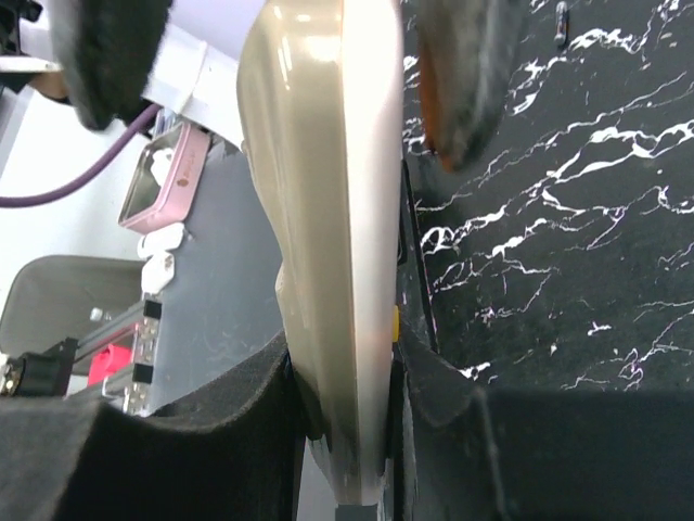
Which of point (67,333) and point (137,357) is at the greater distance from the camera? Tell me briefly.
Point (67,333), I'd say.
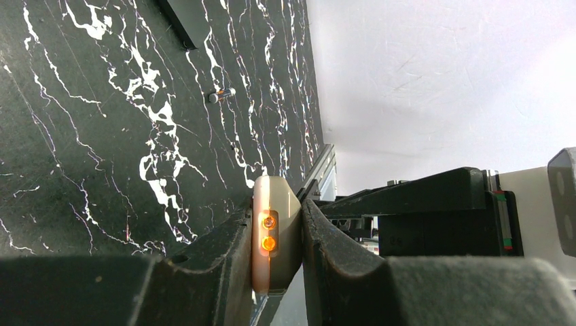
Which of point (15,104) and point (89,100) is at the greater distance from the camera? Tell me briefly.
Point (89,100), I'd say.
